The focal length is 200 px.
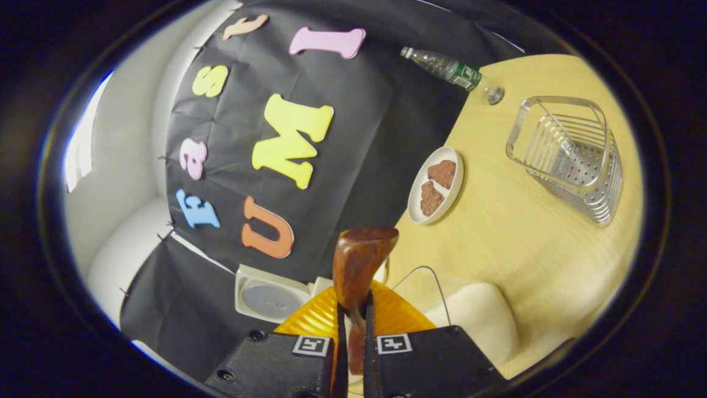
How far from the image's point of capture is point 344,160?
66.8cm

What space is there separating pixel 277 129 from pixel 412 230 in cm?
61.9

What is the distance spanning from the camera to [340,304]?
103 millimetres

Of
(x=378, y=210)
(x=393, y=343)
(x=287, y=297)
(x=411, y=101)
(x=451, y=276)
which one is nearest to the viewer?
(x=393, y=343)

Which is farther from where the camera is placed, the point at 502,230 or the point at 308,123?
the point at 308,123

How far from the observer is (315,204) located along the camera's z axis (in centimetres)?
76.5

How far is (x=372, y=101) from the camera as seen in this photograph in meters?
0.553

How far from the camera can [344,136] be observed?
2.065 feet

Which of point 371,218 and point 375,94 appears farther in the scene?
point 371,218

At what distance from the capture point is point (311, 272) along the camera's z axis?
2.809 feet

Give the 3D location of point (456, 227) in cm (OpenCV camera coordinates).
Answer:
(19.3, 5.9, 32.6)

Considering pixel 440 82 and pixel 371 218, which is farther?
pixel 371 218

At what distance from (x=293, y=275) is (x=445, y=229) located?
0.792 m

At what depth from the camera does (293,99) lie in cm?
60.0

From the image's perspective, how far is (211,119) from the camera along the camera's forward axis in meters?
0.671

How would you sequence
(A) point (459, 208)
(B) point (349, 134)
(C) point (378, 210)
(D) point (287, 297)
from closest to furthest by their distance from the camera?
1. (A) point (459, 208)
2. (D) point (287, 297)
3. (B) point (349, 134)
4. (C) point (378, 210)

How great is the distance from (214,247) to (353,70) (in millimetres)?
1177

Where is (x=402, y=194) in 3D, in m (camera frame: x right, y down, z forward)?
(0.173, -0.019, 0.675)

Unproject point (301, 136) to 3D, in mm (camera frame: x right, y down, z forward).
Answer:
(-189, -259, 662)

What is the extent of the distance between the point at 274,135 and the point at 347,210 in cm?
44.4

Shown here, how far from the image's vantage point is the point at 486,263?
210mm

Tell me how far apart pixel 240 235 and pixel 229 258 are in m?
0.203

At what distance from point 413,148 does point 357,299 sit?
59.5 cm
